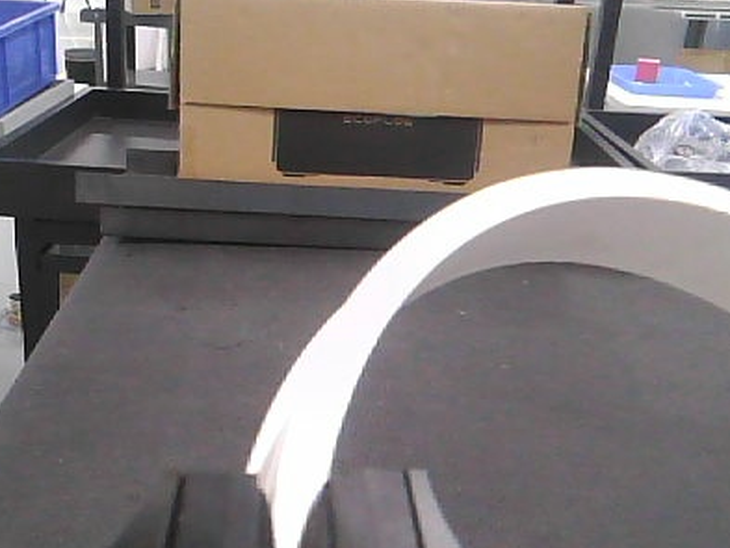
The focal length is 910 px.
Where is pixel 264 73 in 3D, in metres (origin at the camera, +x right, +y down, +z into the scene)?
(-0.117, -0.233, 1.063)

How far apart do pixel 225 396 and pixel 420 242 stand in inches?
25.12

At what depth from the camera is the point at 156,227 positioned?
1.094 m

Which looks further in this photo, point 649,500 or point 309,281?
point 309,281

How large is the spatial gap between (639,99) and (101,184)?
5.587 ft

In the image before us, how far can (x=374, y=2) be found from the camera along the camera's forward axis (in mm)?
1041

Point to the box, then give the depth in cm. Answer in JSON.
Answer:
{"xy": [379, 90], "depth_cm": 107.6}

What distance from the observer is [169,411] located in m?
0.743

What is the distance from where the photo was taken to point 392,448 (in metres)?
0.717

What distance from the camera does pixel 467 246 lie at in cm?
16.5

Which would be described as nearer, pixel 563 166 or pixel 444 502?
pixel 444 502

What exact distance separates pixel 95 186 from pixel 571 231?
964 millimetres

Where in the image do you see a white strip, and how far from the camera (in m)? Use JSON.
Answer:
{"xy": [541, 227], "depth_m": 0.170}

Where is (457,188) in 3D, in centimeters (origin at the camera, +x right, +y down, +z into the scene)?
(10.8, -10.1, 110.3)

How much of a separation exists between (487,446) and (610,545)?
12.7 cm

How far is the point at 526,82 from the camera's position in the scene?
1084 millimetres

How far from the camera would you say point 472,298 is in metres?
1.005

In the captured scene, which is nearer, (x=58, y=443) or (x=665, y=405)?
(x=58, y=443)

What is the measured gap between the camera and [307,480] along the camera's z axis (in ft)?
0.342
